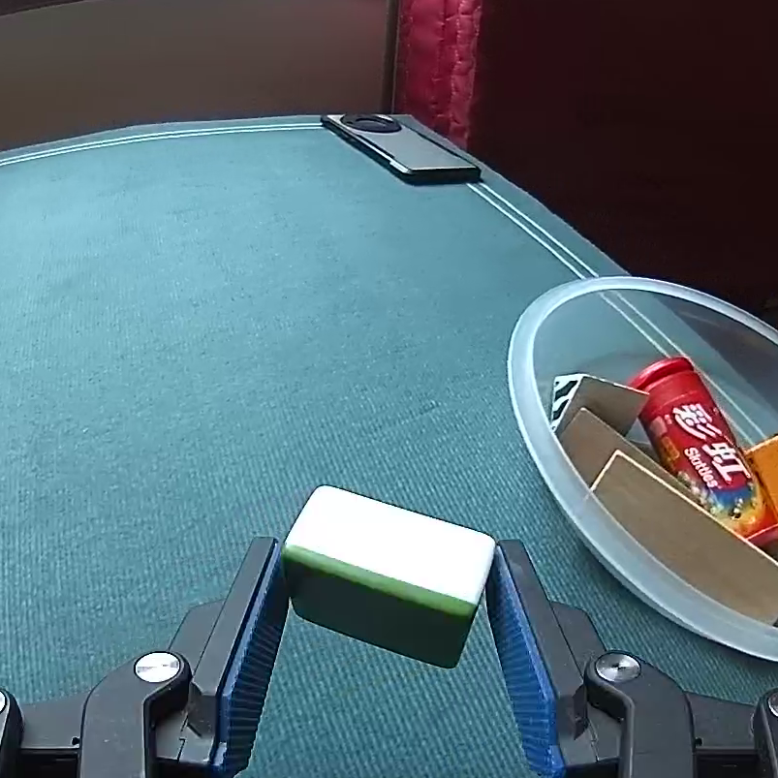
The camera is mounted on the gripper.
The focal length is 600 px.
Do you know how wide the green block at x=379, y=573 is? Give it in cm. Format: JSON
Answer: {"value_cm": 3.6}
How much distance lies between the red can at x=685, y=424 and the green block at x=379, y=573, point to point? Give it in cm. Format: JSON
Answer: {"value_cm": 17.3}
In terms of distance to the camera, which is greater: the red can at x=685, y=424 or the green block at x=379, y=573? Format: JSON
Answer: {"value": "red can"}
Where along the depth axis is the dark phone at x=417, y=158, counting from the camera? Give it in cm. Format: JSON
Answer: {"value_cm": 46.2}
